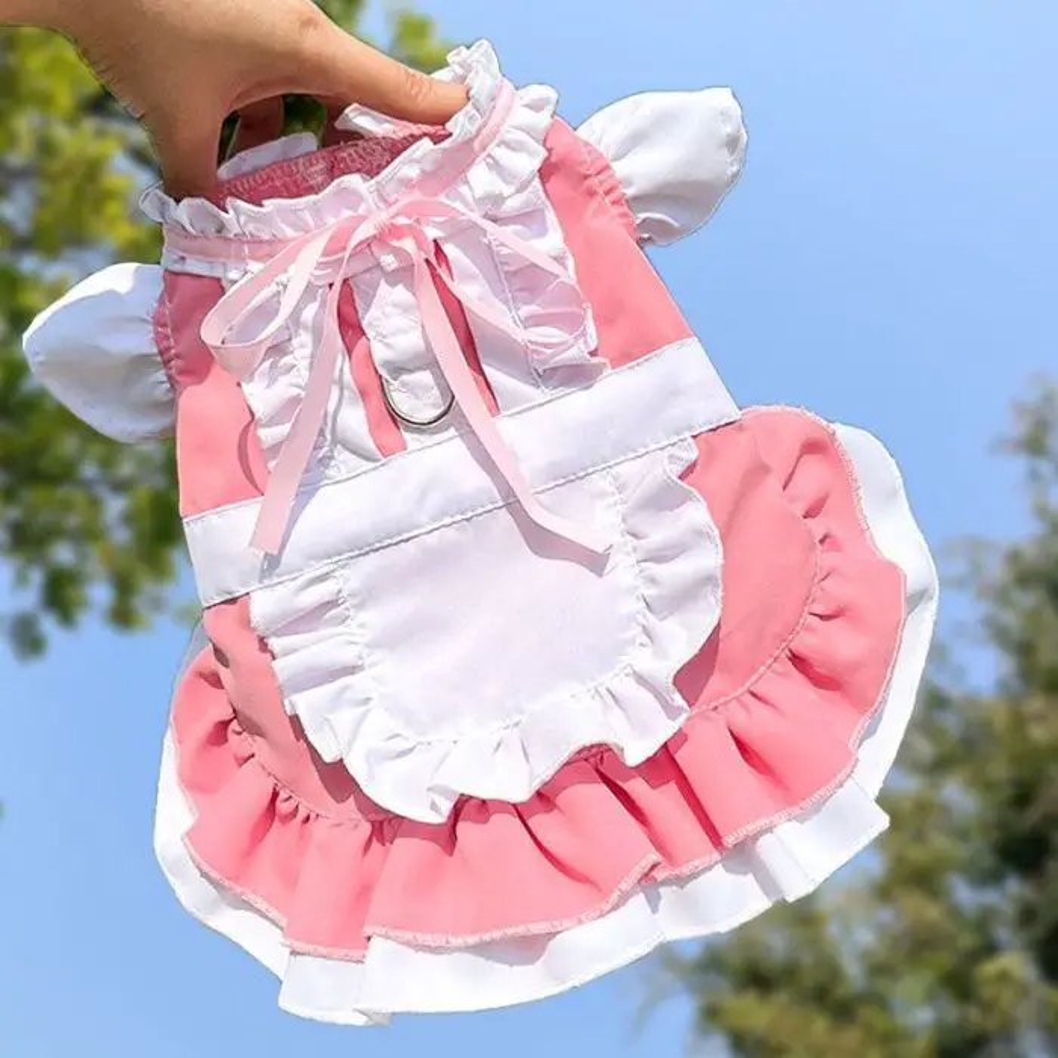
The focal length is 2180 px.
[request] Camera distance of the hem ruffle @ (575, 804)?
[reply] 68.2 centimeters.
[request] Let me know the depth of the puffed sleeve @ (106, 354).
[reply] 69.3 centimeters.
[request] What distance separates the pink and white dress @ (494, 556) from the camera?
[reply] 69.1 centimeters.
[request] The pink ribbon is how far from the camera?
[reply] 67.7 centimeters.
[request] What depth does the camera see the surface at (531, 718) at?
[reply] 68.4 centimeters.
